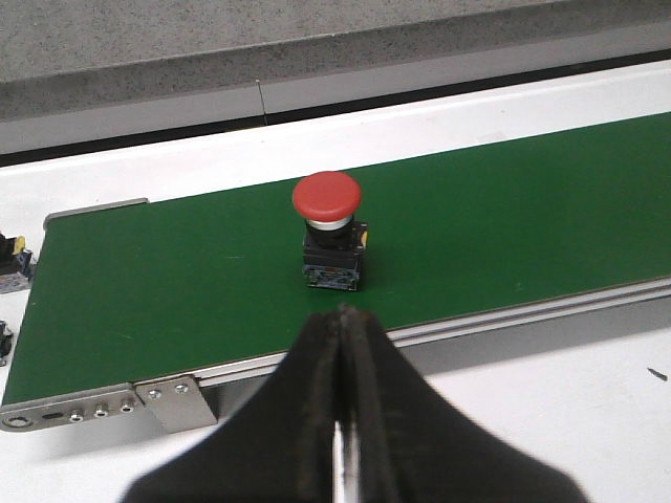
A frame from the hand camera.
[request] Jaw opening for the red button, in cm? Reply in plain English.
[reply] Probably around 4 centimeters.
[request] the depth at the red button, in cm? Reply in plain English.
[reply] Roughly 28 centimeters from the viewpoint.
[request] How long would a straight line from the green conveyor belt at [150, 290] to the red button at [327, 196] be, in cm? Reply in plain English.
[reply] Straight line: 15 centimeters.
